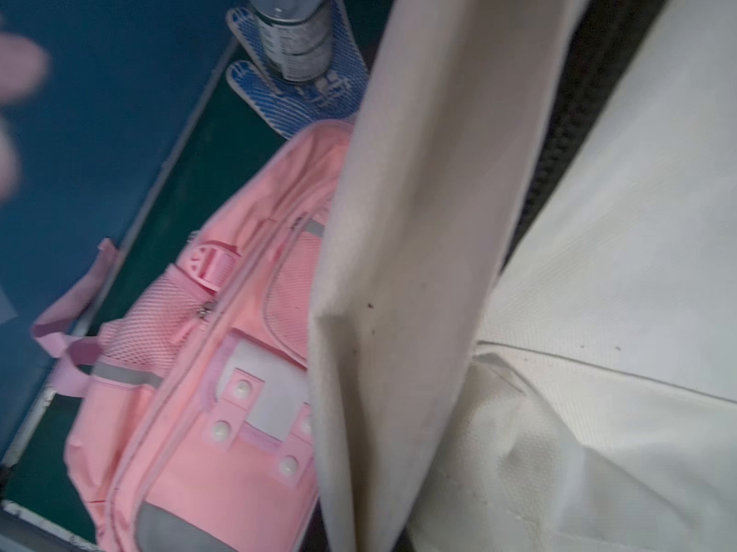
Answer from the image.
How far into the scene is the spot at pixel 225,35, counting from the camera? A rough figure will do. Use a full sentence. By my estimate, the spot at pixel 225,35 is 13 inches from the camera.
How much distance separates the camera from the spot at pixel 292,222? A rough figure will do. Use a full sentence. The z-distance from the camera to the spot at pixel 292,222 is 10 inches.
Say the depth of the spot at pixel 170,199. A rough figure will do. Use a full sentence. In this image, the depth of the spot at pixel 170,199 is roughly 12 inches.
Tell me the distance from the viewpoint to the spot at pixel 29,334. A rough figure will do. Use a full sentence. The estimated depth of the spot at pixel 29,334 from the camera is 10 inches.
whats closer to the camera the spot at pixel 274,288 or the spot at pixel 720,330
Use a full sentence. Looking at the spot at pixel 274,288 and the spot at pixel 720,330, what sits nearer the lens is the spot at pixel 720,330.
Could you estimate how far the spot at pixel 694,365 is from the camera? A rough figure will do. Use a full sentence. In camera coordinates, the spot at pixel 694,365 has a depth of 6 inches.
Let me check the distance from the spot at pixel 29,334 to the spot at pixel 694,365. A rough figure will do. Use a full sentence. The 3D distance between the spot at pixel 29,334 and the spot at pixel 694,365 comes to 18 inches.
Distance between the spot at pixel 274,288 and the spot at pixel 170,199 please
A rough figure will do. Use a full sentence. The real-world distance between the spot at pixel 274,288 and the spot at pixel 170,199 is approximately 6 inches.
